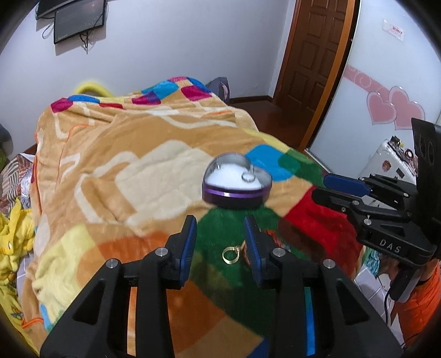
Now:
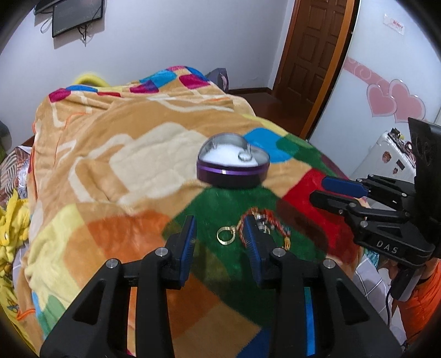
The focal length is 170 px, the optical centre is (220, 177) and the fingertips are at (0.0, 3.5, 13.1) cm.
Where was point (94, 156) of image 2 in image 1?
[100, 174]
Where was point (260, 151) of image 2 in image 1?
[262, 171]
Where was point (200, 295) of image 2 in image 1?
[207, 311]
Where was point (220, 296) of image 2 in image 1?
[226, 312]
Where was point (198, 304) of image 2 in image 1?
[206, 318]
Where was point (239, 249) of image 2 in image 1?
[243, 268]
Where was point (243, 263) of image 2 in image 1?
[246, 280]
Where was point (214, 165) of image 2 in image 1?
[219, 189]
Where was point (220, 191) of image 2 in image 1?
[225, 211]
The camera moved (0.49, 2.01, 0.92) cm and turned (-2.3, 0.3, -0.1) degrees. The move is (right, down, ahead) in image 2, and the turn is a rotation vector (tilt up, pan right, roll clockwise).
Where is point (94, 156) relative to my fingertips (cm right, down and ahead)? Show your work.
Match in image 1: (100, 174)
Lens distortion: too large to triangulate
Depth ≈ 23.7 cm
Right of the camera ≈ -22.2 cm
Down from the camera ≈ -3.7 cm
Offset = (right, down, depth) − fingertips = (-22.2, -3.7, 23.7) − (0.0, 3.5, 13.1) = (-22.2, -7.2, 10.6) cm
Would the fingertips close on that exact spot? no
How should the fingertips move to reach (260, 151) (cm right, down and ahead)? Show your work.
Match in image 1: (262, 171)
Lens distortion: too large to triangulate
Depth ≈ 24.4 cm
Right of the camera ≈ 5.8 cm
Down from the camera ≈ -3.9 cm
Offset = (right, down, depth) − fingertips = (5.8, -3.9, 24.4) − (0.0, 3.5, 13.1) = (5.8, -7.4, 11.3) cm
Would the fingertips close on that exact spot? no
